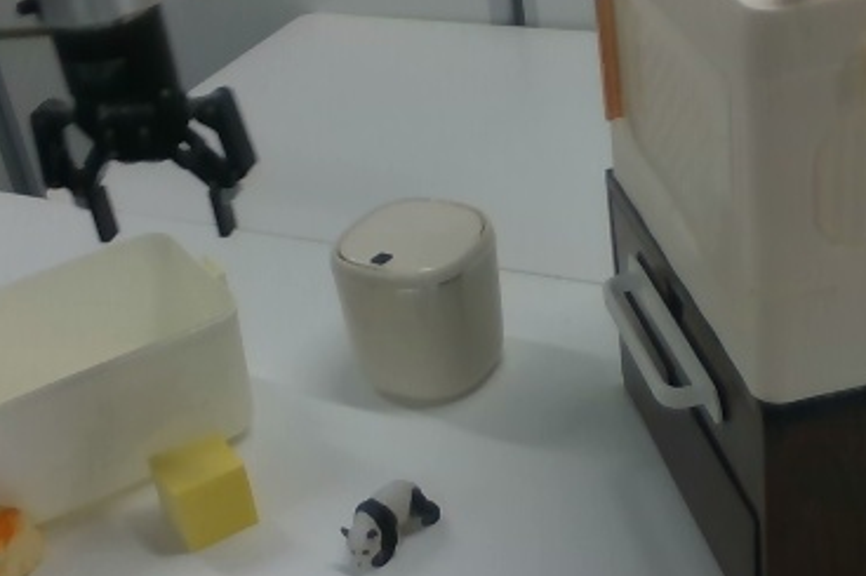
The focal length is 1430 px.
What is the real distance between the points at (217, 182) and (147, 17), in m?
0.119
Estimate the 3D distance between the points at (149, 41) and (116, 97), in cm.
4.3
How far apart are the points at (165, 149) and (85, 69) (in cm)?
7.6
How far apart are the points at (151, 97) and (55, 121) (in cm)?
8.1
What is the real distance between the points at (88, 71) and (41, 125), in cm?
7.8
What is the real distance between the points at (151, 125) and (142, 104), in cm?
1.5
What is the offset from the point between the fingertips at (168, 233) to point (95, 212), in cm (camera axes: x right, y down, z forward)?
-5.0, -1.4, -1.1
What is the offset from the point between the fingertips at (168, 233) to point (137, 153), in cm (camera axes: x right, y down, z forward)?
-1.2, -5.2, -4.3
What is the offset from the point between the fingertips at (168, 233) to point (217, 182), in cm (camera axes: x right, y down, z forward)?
4.3, -3.2, -4.5
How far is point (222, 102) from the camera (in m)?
0.964
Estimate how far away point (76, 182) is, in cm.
100.6
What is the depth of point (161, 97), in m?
0.962
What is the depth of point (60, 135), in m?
0.990
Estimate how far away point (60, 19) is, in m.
0.909
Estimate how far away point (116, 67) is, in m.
0.929
